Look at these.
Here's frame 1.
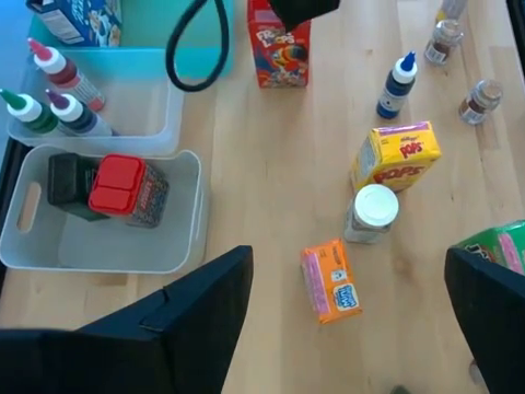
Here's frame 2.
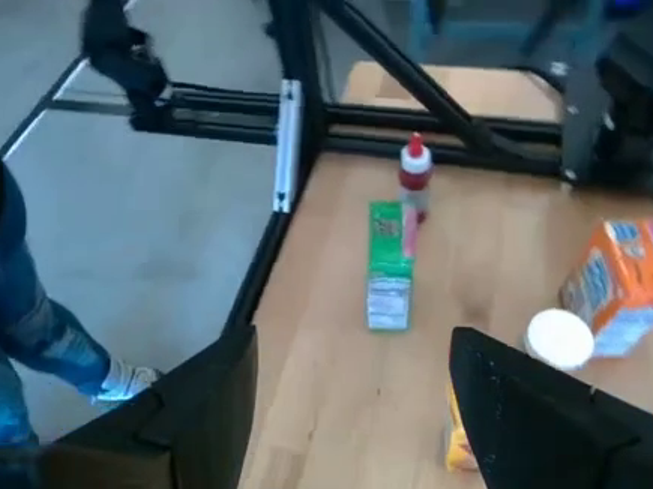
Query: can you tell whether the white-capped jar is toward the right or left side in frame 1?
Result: right
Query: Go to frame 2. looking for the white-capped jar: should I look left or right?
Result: right
